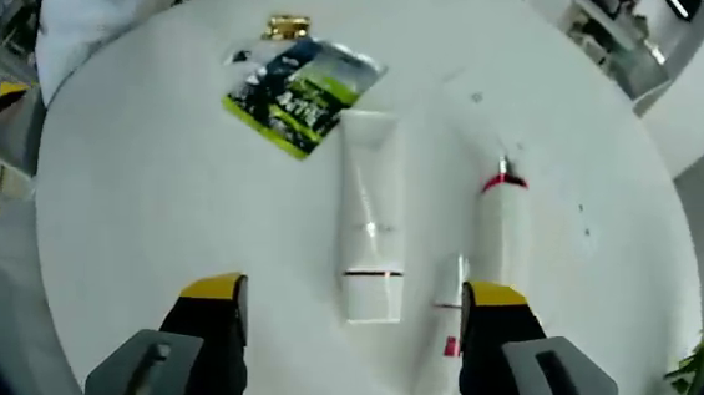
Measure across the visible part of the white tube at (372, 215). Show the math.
True span ≈ 4.5 cm
Edge pixels: (341, 217), (400, 214)
Span in pixels = √((400 - 341)² + (217 - 214)²) = 59 px
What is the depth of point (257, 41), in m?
0.307
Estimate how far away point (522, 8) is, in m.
0.517
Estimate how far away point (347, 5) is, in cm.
37.3
